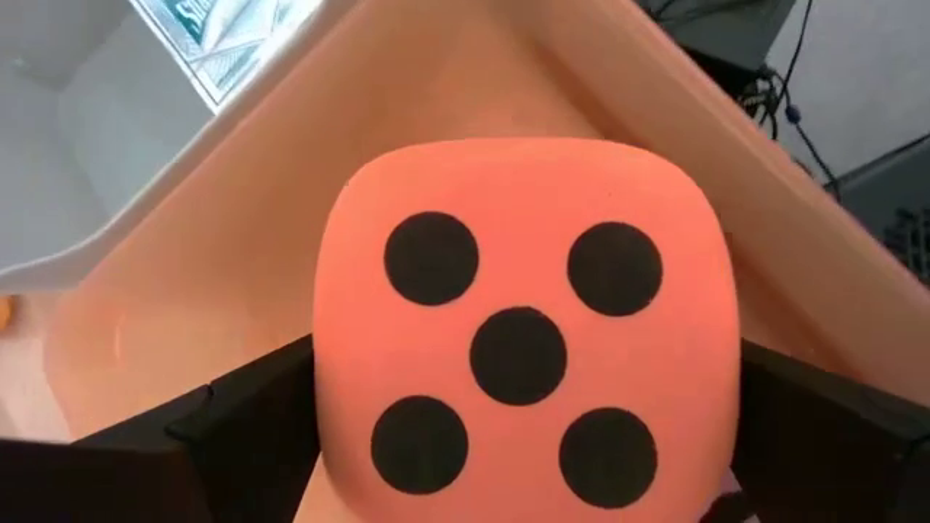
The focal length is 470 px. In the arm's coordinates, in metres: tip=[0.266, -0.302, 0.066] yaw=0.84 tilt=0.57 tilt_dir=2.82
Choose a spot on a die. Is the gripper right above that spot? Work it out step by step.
Die: at (528, 321)
Where the gripper would land: (512, 343)
Offset right in the picture ≈ 0.007 m
Offset up in the picture ≈ 0.004 m
Picture right, in the arm's axes = (cos(yaw), sin(yaw)) = (cos(0.84), sin(0.84)) = (0.667, 0.745)
Picture up, in the arm's axes = (-sin(yaw), cos(yaw)) = (-0.745, 0.667)
Move = offset right * picture right + offset up * picture up = 0.007 * (0.667, 0.745) + 0.004 * (-0.745, 0.667) = (0.002, 0.008) m
New position = tip + move = (0.266, -0.302) + (0.002, 0.008) = (0.268, -0.294) m
Distance to move = sqrt(0.002^2 + 0.008^2) = 0.008 m
Lined up (within 0.02 m)? 0.008 < 0.02, so yes
